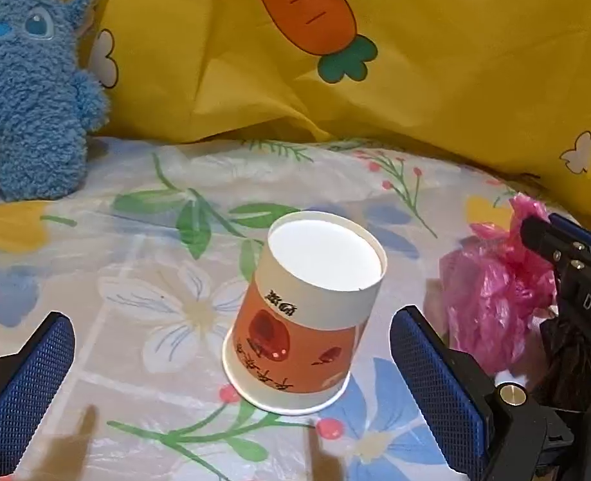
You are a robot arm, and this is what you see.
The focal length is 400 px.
Estimate depth: the surface at [196, 442]. (in inches)

6.3 in

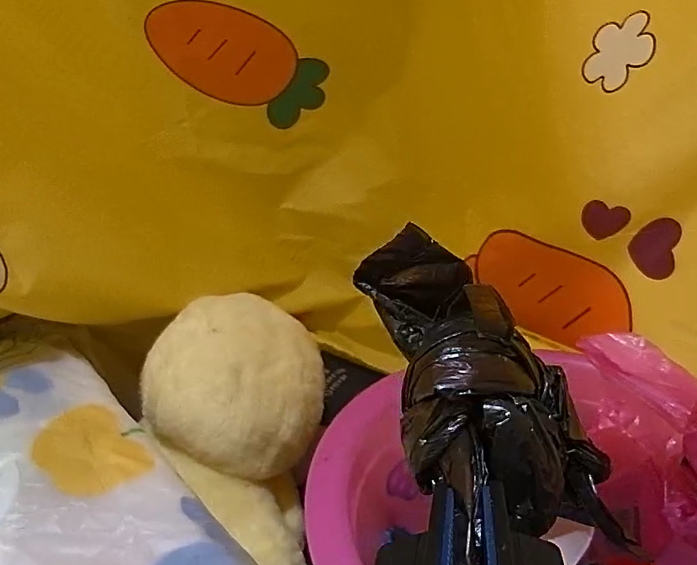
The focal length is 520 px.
Estimate depth: the surface at [222, 461]. (in inches)

13.1 in

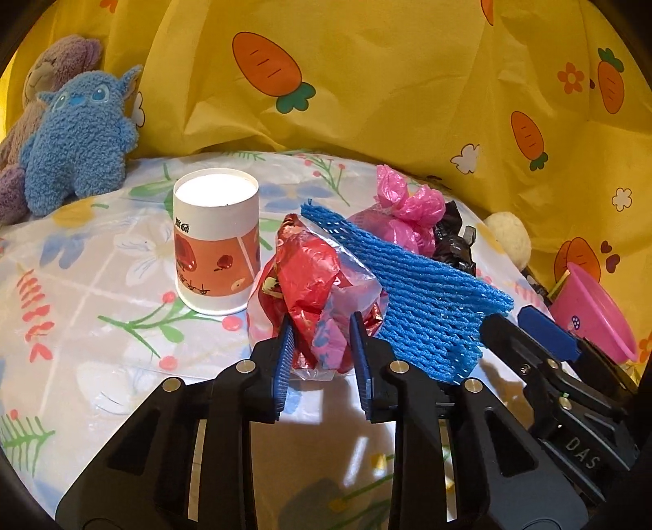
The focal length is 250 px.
Estimate depth: the surface at [221, 239]. (in inches)

5.1 in

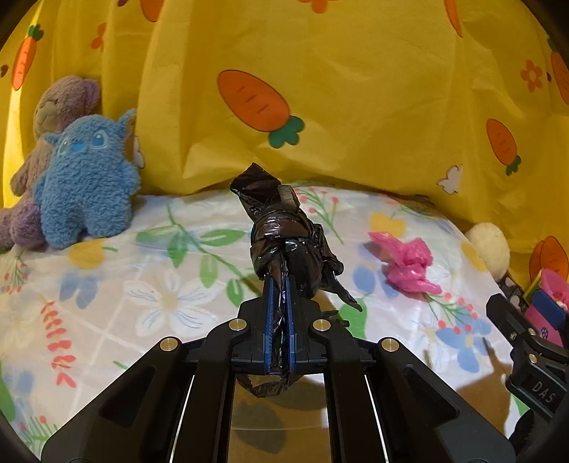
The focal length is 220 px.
Estimate depth: the surface at [314, 114]. (in inches)

12.3 in

